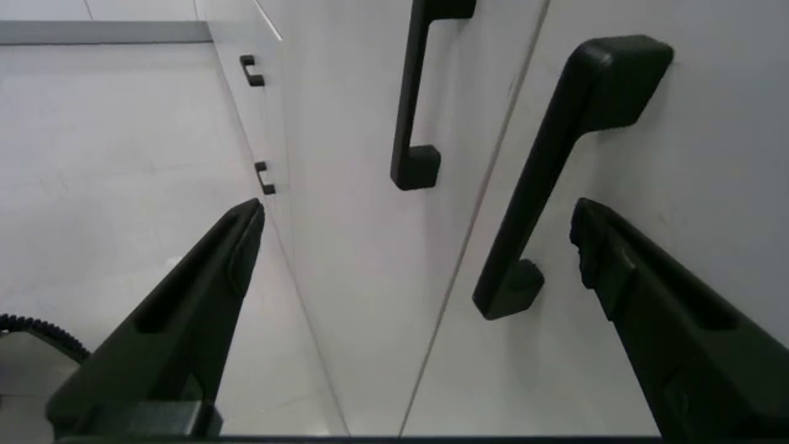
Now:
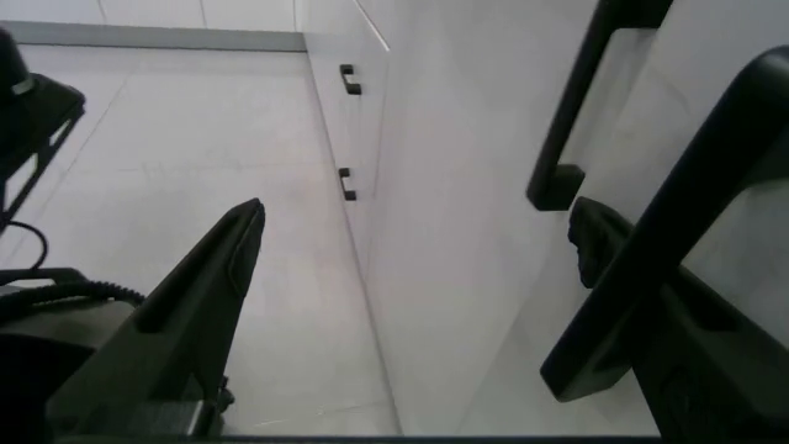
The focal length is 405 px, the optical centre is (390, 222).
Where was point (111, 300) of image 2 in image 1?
[6, 332]
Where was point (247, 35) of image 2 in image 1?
[143, 26]
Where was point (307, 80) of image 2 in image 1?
[217, 72]
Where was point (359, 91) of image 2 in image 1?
[262, 83]
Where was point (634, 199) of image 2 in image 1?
[471, 172]
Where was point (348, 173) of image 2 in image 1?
[264, 166]
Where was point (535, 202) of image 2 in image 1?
[397, 182]
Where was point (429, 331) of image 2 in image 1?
[349, 313]
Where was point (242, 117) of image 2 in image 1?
[148, 117]
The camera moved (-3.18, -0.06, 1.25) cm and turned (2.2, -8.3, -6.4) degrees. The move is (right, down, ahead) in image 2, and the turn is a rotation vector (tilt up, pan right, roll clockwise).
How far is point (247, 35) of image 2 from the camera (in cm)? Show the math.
Match in image 1: (143, 26)
Lens distortion: small
With the camera's turn undone = (143, 26) rotated by (-2.2, 8.3, 6.4) degrees = (241, 37)
Parallax in x = 241 - 247 = -6 px, too small to triangulate
Depth by eye: about 170.5 cm
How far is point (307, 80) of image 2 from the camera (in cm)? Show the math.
Match in image 1: (217, 72)
Lens distortion: small
With the camera's turn undone = (217, 72) rotated by (-2.2, 8.3, 6.4) degrees = (300, 82)
Parallax in x = 300 - 307 = -7 px, too small to triangulate
Depth by eye: about 158.6 cm
